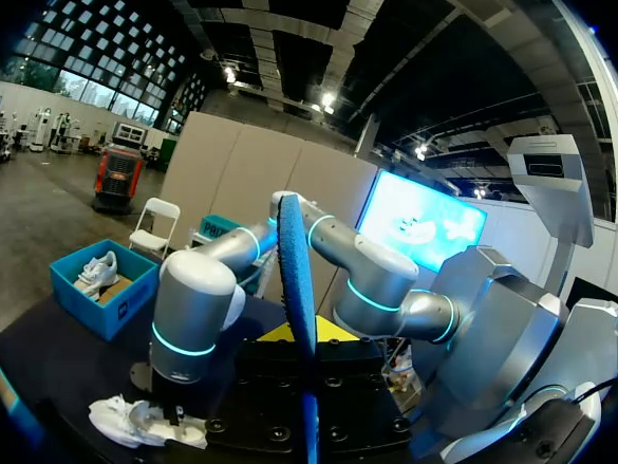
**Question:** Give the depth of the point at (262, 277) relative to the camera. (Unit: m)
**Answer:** 1.91

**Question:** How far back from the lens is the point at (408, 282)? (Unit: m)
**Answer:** 0.37

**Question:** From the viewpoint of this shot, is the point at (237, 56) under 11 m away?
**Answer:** Yep.

